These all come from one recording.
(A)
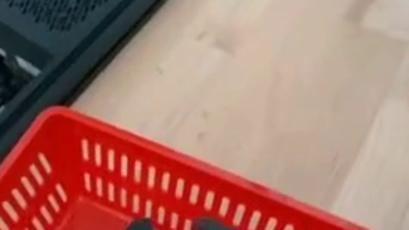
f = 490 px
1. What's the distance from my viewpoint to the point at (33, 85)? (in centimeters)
Roughly 27.6 cm from the viewpoint.
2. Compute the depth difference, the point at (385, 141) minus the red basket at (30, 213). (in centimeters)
The gap is 7.4 cm.
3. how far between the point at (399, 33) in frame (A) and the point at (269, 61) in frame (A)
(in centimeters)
About 9.0 cm.
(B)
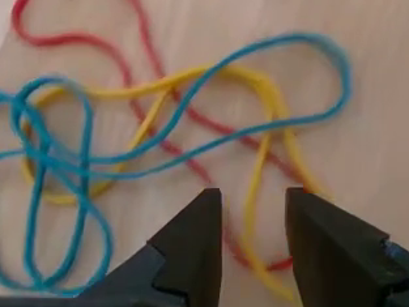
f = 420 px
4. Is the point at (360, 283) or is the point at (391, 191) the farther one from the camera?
I think the point at (391, 191).
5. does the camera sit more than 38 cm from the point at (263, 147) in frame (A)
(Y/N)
N.
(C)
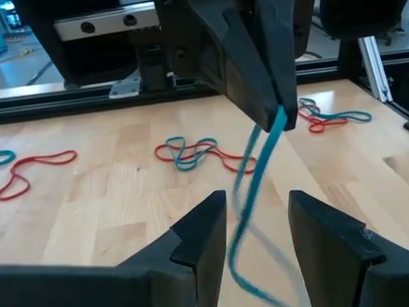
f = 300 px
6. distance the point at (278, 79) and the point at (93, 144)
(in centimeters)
About 39.2 cm apart.
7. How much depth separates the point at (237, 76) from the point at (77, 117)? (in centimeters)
It's 41.5 cm farther away.
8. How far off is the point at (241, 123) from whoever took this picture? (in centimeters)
Around 45.4 cm.
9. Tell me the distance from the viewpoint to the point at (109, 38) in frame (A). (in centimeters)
30.5 cm, roughly.
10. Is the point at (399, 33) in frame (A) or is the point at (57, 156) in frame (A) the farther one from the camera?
My answer is the point at (399, 33) in frame (A).
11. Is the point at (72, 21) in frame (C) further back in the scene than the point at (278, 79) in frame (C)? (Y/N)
Y.
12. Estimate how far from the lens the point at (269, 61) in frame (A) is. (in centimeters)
Around 32.0 cm.
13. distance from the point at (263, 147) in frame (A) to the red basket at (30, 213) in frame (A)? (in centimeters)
I get 13.3 cm.
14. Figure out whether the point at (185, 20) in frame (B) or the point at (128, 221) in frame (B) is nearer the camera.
That would be the point at (128, 221) in frame (B).
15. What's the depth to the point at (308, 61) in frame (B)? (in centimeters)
Somewhere near 13.9 cm.
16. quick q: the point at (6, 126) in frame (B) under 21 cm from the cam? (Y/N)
Y.
